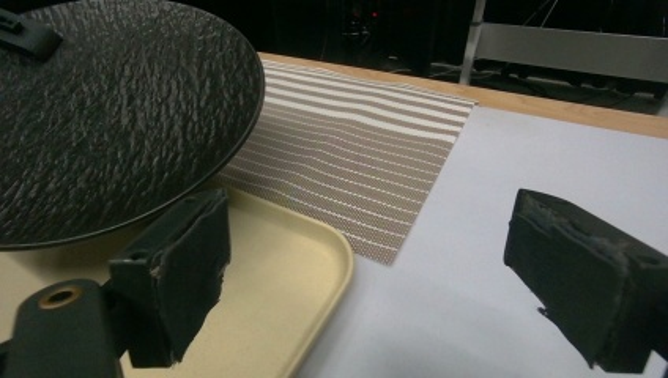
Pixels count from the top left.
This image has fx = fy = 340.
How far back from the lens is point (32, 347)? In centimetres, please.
5.1 cm

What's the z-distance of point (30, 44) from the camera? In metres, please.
0.227 m

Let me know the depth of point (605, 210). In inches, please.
9.2 in

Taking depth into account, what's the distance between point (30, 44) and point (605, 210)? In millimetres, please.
405 mm

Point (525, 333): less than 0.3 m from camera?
Yes

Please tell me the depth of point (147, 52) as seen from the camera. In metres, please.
0.240 m

